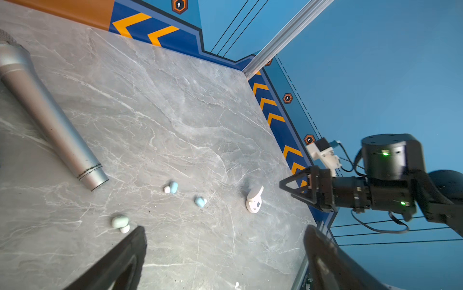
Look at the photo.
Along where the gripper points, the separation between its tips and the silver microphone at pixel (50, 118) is 15.0 centimeters.
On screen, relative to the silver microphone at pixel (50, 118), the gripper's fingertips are lower.
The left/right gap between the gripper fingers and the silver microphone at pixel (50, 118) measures 23.4 centimeters left.
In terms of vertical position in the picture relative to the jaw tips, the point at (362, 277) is further down.
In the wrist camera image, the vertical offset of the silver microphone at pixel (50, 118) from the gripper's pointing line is 1.7 centimeters up.
